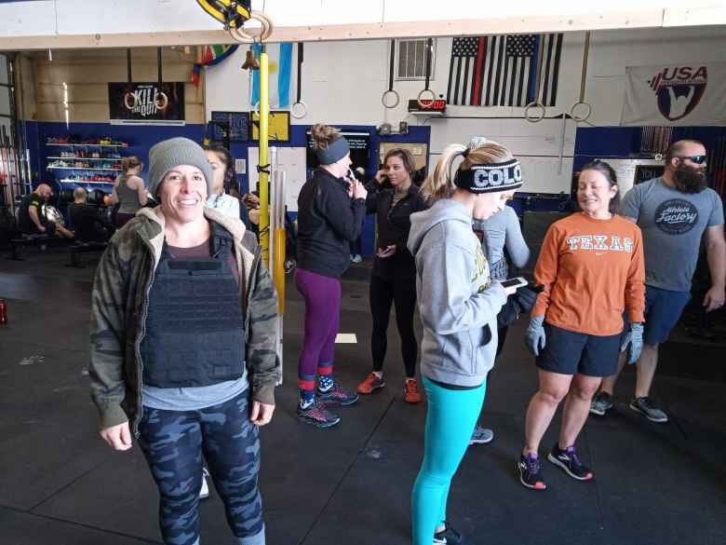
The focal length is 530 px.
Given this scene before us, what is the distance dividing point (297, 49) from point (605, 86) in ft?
15.5

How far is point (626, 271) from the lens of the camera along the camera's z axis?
2.23 m

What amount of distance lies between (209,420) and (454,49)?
7.65m

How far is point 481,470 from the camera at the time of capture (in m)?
2.52

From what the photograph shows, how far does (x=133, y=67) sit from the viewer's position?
9883 mm

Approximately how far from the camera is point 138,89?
387 inches

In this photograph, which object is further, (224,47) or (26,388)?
(224,47)

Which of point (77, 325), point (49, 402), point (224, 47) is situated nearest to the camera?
point (49, 402)

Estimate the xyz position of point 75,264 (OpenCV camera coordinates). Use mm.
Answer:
(-4174, -122, 7660)

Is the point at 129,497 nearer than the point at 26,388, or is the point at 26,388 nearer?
the point at 129,497

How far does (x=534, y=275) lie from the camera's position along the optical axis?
7.76ft

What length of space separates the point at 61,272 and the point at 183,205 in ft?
22.4

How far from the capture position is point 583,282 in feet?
7.21

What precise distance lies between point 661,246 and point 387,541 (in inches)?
81.6

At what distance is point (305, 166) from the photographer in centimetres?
903

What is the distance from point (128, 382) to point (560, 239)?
174cm

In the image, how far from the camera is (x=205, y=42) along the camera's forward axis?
11.3 feet

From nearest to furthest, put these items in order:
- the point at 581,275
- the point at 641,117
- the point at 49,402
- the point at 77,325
the point at 581,275, the point at 49,402, the point at 77,325, the point at 641,117

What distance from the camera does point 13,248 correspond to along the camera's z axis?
8078 millimetres

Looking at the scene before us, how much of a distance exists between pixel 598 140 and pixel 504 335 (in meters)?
5.88

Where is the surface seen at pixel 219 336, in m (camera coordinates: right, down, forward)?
(-0.40, 0.18, 1.46)

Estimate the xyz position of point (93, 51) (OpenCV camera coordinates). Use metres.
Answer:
(-5.09, -4.17, 9.96)

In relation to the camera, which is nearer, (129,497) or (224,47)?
(129,497)
